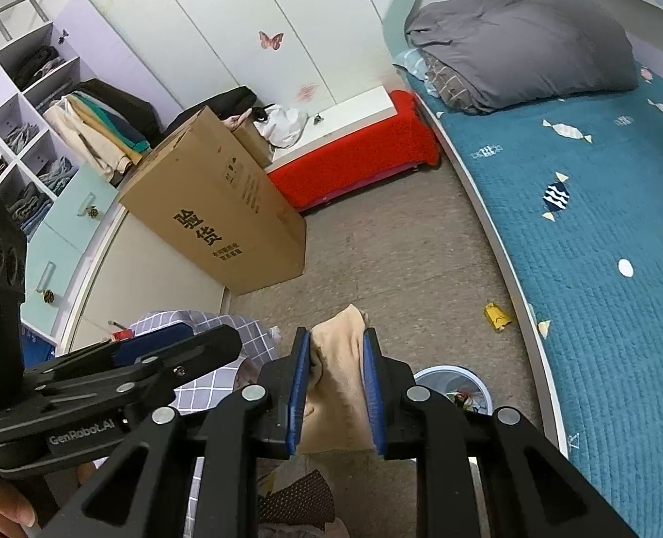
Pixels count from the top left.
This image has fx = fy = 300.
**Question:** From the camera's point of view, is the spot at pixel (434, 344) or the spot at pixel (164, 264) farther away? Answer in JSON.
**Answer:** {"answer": "spot at pixel (164, 264)"}

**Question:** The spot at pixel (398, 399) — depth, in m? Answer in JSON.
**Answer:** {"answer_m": 0.080}

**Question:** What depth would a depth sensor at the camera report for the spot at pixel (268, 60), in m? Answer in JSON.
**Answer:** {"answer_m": 1.204}

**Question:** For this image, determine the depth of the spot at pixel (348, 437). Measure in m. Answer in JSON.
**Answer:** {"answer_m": 0.111}

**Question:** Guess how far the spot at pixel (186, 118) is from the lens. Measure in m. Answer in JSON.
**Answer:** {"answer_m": 1.242}

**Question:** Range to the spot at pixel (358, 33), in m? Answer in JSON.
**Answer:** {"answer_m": 1.102}

